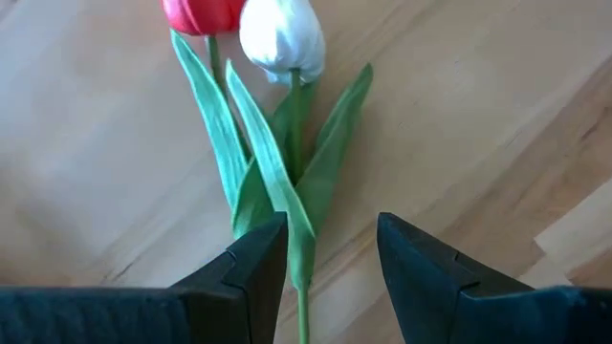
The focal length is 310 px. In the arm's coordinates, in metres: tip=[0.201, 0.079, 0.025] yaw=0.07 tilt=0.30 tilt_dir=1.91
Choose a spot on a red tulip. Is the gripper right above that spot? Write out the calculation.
Red tulip: at (203, 14)
Going straight down, the gripper lands at: (336, 212)
Error right in the picture ≈ -0.049 m
Error up in the picture ≈ 0.078 m
Picture right, in the arm's axes = (cos(yaw), sin(yaw)) = (cos(0.07), sin(0.07)) = (0.998, 0.070)
Picture up, in the arm's axes = (-sin(yaw), cos(yaw)) = (-0.070, 0.998)
Move = error right * picture right + error up * picture up = -0.049 * (0.998, 0.070) + 0.078 * (-0.070, 0.998) = (-0.054, 0.074) m
Target = tip + move = (0.201, 0.079) + (-0.054, 0.074) = (0.147, 0.153) m
Distance to move = sqrt((-0.054)^2 + 0.074^2) = 0.092 m
Lined up (within 0.02 m)? 0.092 >= 0.02, so no
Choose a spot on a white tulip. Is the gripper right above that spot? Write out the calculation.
White tulip: at (282, 35)
Going straight down, the gripper lands at: (336, 212)
Error right in the picture ≈ -0.017 m
Error up in the picture ≈ 0.065 m
Picture right, in the arm's axes = (cos(yaw), sin(yaw)) = (cos(0.07), sin(0.07)) = (0.998, 0.070)
Picture up, in the arm's axes = (-sin(yaw), cos(yaw)) = (-0.070, 0.998)
Move = error right * picture right + error up * picture up = -0.017 * (0.998, 0.070) + 0.065 * (-0.070, 0.998) = (-0.022, 0.064) m
Target = tip + move = (0.201, 0.079) + (-0.022, 0.064) = (0.179, 0.143) m
Distance to move = sqrt((-0.022)^2 + 0.064^2) = 0.068 m
Lined up (within 0.02 m)? 0.068 >= 0.02, so no
